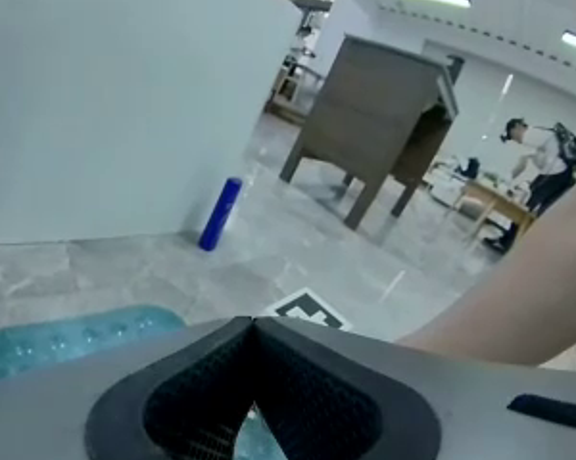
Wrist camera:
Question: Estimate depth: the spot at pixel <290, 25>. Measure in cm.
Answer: About 51.1 cm.

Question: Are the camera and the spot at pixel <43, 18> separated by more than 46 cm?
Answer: No.

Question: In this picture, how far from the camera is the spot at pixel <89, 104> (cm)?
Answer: About 33.1 cm.

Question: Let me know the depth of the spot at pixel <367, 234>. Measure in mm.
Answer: About 1284 mm.

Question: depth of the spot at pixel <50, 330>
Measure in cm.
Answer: About 30.4 cm.

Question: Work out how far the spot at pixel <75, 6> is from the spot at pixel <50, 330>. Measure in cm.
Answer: About 42.7 cm.

